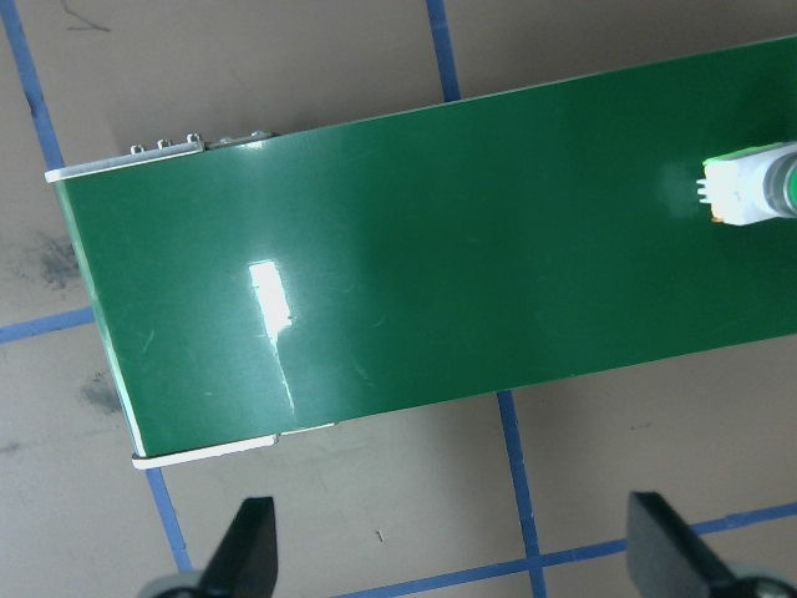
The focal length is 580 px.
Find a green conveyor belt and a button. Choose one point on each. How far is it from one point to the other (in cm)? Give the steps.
Green conveyor belt: at (412, 275), depth ≈ 29.8 cm
Button: at (751, 189), depth ≈ 26.2 cm
Gap in the image plane ≈ 15.9 cm
Depth gap = 29.8 - 26.2 = 3.6 cm
Total distance = √(gap in the image plane² + depth gap²) = √(15.9² + 3.6²) = 16.3 cm
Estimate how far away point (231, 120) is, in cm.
34.6
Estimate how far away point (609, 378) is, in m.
0.38
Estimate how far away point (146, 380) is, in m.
0.30
